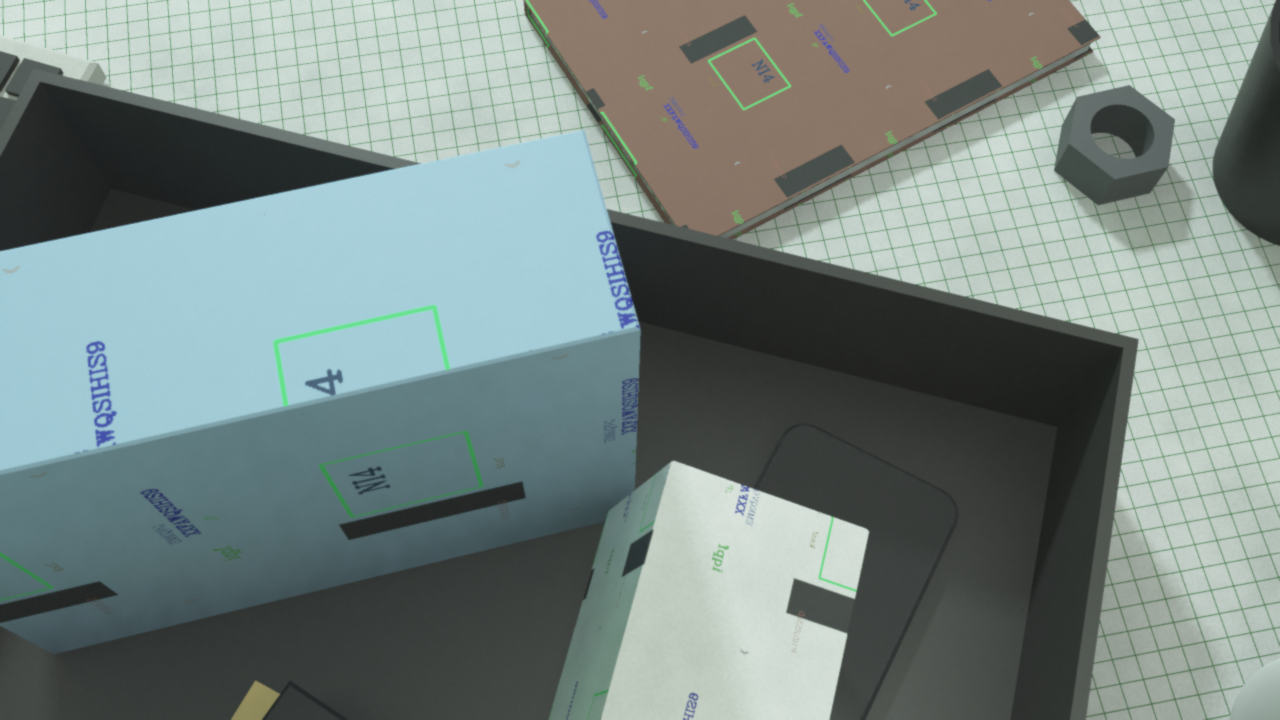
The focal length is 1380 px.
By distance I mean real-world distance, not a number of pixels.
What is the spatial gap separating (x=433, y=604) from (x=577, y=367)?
15.5 cm

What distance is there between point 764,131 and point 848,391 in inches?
4.37

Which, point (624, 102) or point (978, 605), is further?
point (624, 102)

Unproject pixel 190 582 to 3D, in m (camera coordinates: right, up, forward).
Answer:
(-0.141, -0.070, 0.434)

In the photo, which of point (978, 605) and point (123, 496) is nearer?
point (123, 496)

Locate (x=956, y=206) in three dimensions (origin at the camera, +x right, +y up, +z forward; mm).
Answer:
(125, 60, 544)

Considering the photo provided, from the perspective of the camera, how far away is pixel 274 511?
1.298 ft

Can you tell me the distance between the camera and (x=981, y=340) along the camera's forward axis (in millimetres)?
460

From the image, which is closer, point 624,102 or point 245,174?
point 245,174

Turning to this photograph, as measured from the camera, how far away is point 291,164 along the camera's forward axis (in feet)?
1.569

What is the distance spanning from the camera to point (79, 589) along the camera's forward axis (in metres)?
0.414

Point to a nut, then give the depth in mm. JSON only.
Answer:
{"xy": [1123, 123], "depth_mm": 550}

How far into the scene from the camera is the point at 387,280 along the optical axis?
348mm

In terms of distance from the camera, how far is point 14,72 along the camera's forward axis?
54.6 cm

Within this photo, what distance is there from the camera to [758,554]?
1.302 feet

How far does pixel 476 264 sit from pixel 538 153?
0.036 meters

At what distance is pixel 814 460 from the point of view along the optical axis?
0.490 meters

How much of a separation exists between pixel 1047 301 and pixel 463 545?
239 millimetres
